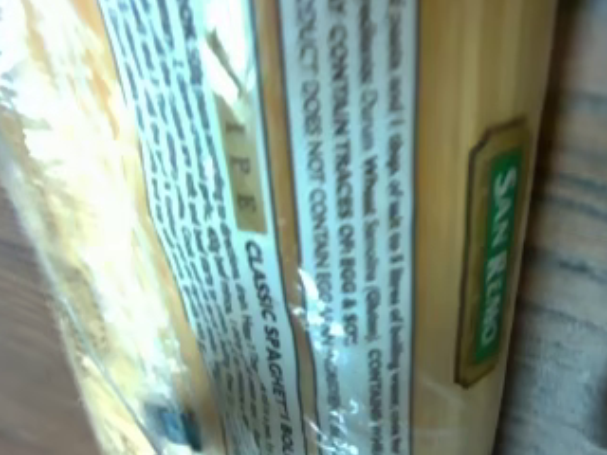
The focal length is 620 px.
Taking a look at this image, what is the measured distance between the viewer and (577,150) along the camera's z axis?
0.080 meters

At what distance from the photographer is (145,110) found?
0.259 ft

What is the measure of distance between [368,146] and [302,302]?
0.87 inches

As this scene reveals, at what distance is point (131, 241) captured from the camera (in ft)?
0.304

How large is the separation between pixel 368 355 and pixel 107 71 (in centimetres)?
4.8

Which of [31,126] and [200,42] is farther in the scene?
[31,126]

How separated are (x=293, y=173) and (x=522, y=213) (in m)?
0.032

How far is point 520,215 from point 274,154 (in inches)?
1.33

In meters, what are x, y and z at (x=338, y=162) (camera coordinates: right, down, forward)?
(0.004, -0.007, 0.067)

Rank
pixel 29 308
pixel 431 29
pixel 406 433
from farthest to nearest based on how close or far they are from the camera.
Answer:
pixel 29 308 → pixel 406 433 → pixel 431 29

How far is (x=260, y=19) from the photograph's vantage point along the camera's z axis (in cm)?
6.3

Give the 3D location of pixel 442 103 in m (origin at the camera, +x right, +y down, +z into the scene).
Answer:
(0.015, -0.013, 0.064)

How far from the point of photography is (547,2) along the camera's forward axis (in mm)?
67

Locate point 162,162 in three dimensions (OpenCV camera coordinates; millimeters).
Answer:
(-17, -8, 81)

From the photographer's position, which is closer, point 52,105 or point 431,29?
point 431,29

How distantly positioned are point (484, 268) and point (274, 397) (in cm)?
3.5

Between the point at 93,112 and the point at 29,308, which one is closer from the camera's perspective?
the point at 93,112

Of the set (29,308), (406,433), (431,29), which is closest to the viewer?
(431,29)

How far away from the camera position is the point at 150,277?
9.3 centimetres

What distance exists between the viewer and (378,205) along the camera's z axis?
6.9 centimetres

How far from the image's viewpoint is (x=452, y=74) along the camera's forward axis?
63 millimetres

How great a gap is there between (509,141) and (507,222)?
0.011 m

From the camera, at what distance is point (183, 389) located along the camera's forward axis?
9.9cm
